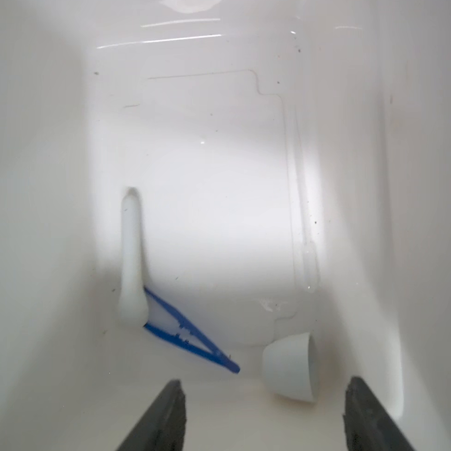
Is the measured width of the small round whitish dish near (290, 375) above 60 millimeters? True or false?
False
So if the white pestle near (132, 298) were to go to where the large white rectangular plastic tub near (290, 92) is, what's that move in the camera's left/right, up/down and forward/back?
132 millimeters to the right, 162 millimeters up, 4 millimeters back
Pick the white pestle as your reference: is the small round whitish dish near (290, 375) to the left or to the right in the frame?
Right
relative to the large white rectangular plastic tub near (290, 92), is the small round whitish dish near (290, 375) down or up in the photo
Down
